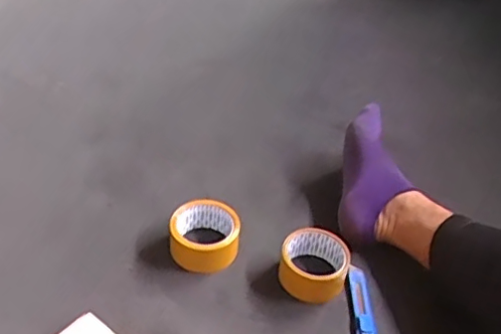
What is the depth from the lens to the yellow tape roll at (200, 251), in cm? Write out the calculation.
Edges: (204, 199), (204, 273)
Actual span parallel to the image plane ≈ 10.3 cm
Span in pixels = 273 - 199 = 74 px
Focal length ≈ 580 px
Distance = focal length * actual span / span in pixels = 580 * 10.3 / 74 = 80.7 cm
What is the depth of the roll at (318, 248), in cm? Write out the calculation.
Edges: (314, 227), (314, 303)
Actual span parallel to the image plane ≈ 10.1 cm
Span in pixels = 303 - 227 = 76 px
Distance = focal length * actual span / span in pixels = 580 * 10.1 / 76 = 77.1 cm
